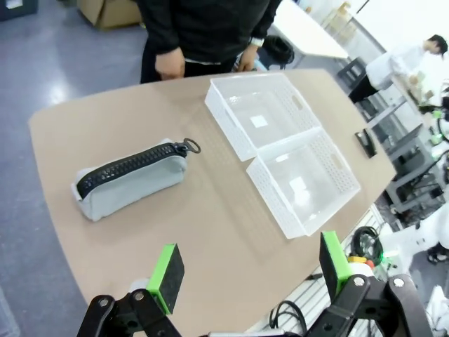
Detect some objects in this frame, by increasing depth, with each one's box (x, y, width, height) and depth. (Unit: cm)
gray pencil case: [71, 138, 130, 83], 38.0 cm
white plastic basket: [247, 129, 114, 110], 67.3 cm
white plastic basket: [206, 74, 115, 87], 71.0 cm
wristwatch: [250, 37, 14, 10], 89.6 cm
black stapler: [355, 128, 22, 30], 91.5 cm
white table: [272, 0, 77, 66], 127.7 cm
cardboard box: [77, 0, 65, 29], 170.7 cm
gray chair: [387, 124, 36, 37], 196.3 cm
gray chair: [360, 99, 29, 45], 302.4 cm
gray chair: [337, 58, 29, 31], 333.0 cm

